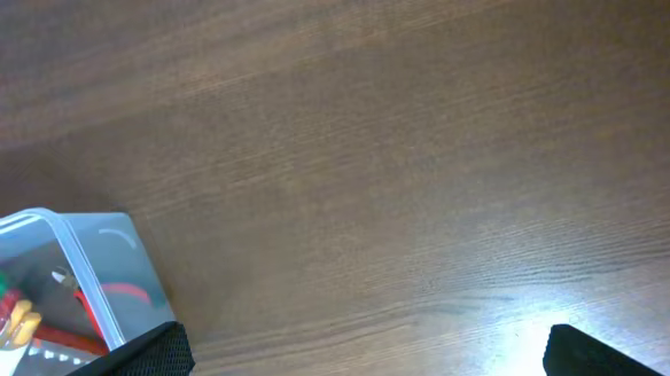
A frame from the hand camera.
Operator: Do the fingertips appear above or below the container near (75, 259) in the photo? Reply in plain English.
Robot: The fingertips appear below the container near (75, 259) in the photo.
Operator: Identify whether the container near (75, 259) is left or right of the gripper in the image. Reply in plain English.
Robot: With the gripper as reference, the container near (75, 259) sits to the left.
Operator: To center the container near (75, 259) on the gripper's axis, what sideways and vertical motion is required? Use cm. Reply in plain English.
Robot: The in-plane displacement from the gripper axis to the container near (75, 259) amounts to 21.2 cm to the left and 7.7 cm down.
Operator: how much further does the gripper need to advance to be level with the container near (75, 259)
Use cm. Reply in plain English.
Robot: In the pointing direction, the distance still to close between the jaws and the container near (75, 259) is 15.5 cm.
